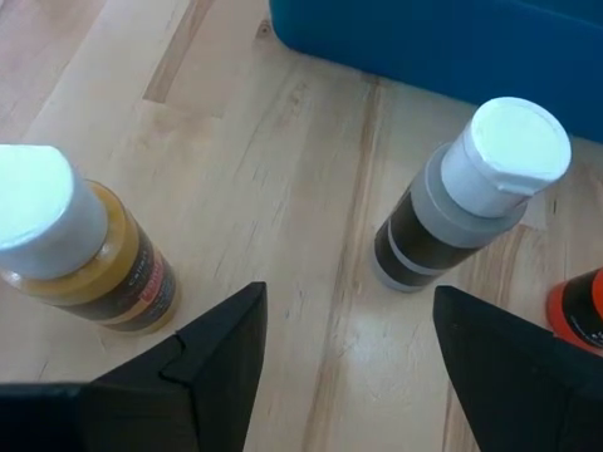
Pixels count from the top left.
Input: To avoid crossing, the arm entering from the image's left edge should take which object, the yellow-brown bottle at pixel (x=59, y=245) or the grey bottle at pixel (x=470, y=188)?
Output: the yellow-brown bottle
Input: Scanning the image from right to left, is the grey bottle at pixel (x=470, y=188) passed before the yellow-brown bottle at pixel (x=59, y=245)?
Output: yes
